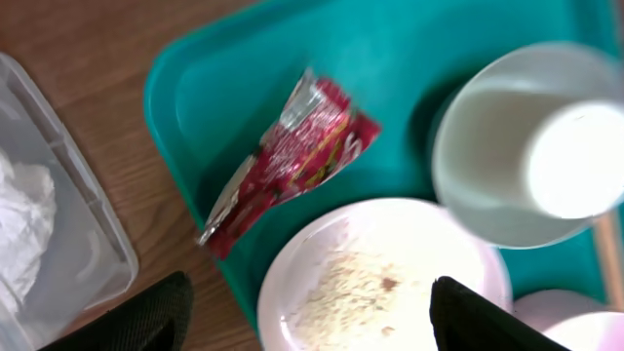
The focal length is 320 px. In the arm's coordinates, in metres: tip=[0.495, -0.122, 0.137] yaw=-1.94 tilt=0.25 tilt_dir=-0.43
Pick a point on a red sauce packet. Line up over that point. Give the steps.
Red sauce packet: at (292, 155)
Where the gripper would land: (308, 190)
Error right in the picture ≈ -0.011 m
Error up in the picture ≈ 0.024 m
Picture right, in the arm's axes = (cos(yaw), sin(yaw)) = (cos(-1.94), sin(-1.94)) = (-0.361, -0.933)
Picture up, in the arm's axes = (-sin(yaw), cos(yaw)) = (0.933, -0.361)
Move = error right · picture right + error up · picture up = -0.011 · (-0.361, -0.933) + 0.024 · (0.933, -0.361) = (0.026, 0.002) m
New position = tip + move = (0.495, -0.122) + (0.026, 0.002) = (0.521, -0.120) m
Distance to move = √(0.026² + 0.002²) = 0.026 m
Lined up already (within 0.02 m)? 0.026 ≥ 0.02, so no
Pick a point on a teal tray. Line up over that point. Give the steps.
Teal tray: at (391, 49)
Where the gripper would land: (308, 190)
Error right in the picture ≈ 0.055 m
Error up in the picture ≈ 0.093 m
Picture right, in the arm's axes = (cos(yaw), sin(yaw)) = (cos(-1.94), sin(-1.94)) = (-0.361, -0.933)
Picture up, in the arm's axes = (-sin(yaw), cos(yaw)) = (0.933, -0.361)
Move = error right · picture right + error up · picture up = 0.055 · (-0.361, -0.933) + 0.093 · (0.933, -0.361) = (0.067, -0.085) m
New position = tip + move = (0.495, -0.122) + (0.067, -0.085) = (0.562, -0.207) m
Distance to move = √(0.067² + (-0.085)²) = 0.108 m
Lined up already (within 0.02 m)? 0.108 ≥ 0.02, so no
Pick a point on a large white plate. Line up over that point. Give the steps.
Large white plate: at (391, 243)
Where the gripper would land: (308, 190)
Error right in the picture ≈ 0.062 m
Error up in the picture ≈ -0.043 m
Picture right, in the arm's axes = (cos(yaw), sin(yaw)) = (cos(-1.94), sin(-1.94)) = (-0.361, -0.933)
Picture up, in the arm's axes = (-sin(yaw), cos(yaw)) = (0.933, -0.361)
Move = error right · picture right + error up · picture up = 0.062 · (-0.361, -0.933) + (-0.043) · (0.933, -0.361) = (-0.063, -0.042) m
New position = tip + move = (0.495, -0.122) + (-0.063, -0.042) = (0.432, -0.164) m
Distance to move = √((-0.063)² + (-0.042)²) = 0.076 m
Lined up already (within 0.02 m)? 0.076 ≥ 0.02, so no
